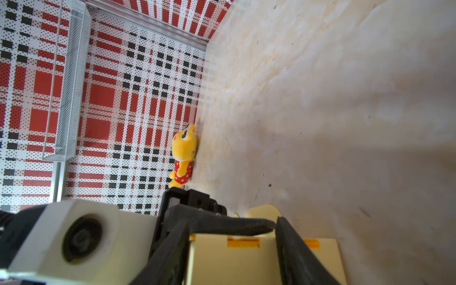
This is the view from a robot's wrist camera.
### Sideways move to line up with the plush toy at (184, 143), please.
From here, 144 millimeters to the left.

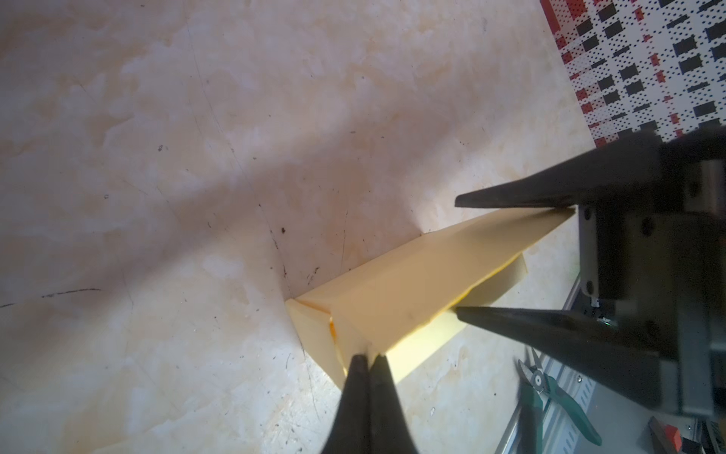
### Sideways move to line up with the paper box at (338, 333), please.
From here, 13 millimeters to the left.

